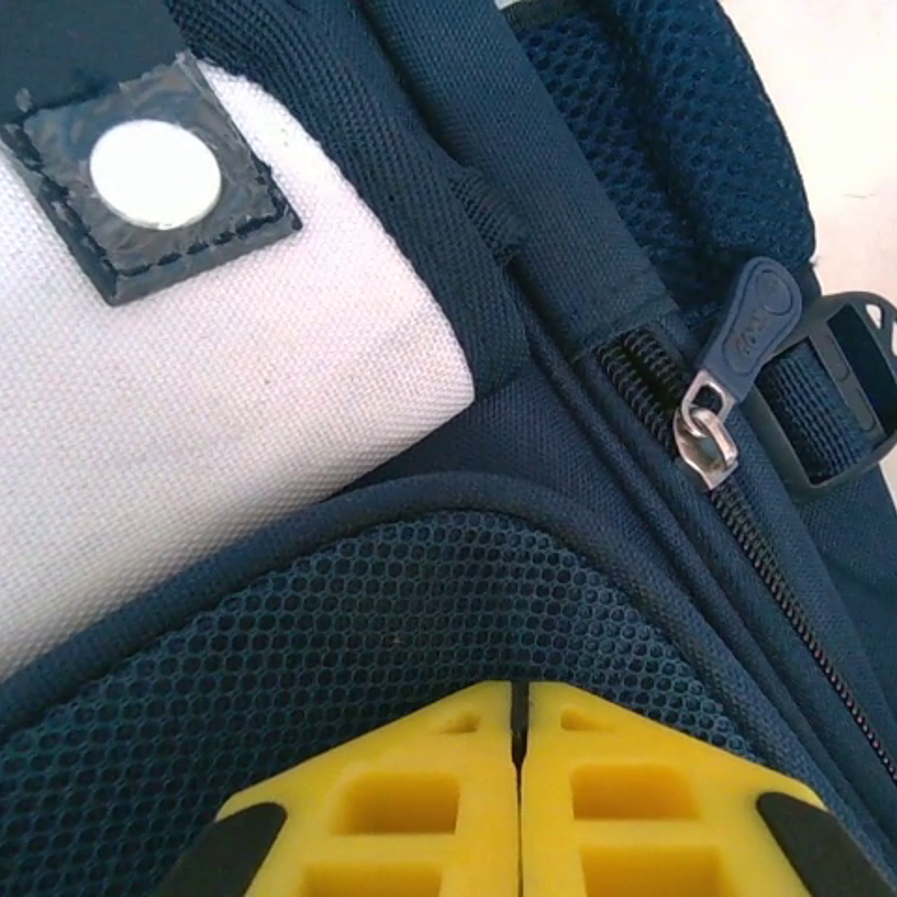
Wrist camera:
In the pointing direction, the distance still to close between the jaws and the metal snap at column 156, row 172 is 0.8 inches.
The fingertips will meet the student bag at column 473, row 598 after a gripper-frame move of 0.2 inches left, 0.6 inches up and 0.2 inches forward.
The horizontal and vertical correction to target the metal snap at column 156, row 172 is 1.7 inches left and 2.5 inches up.
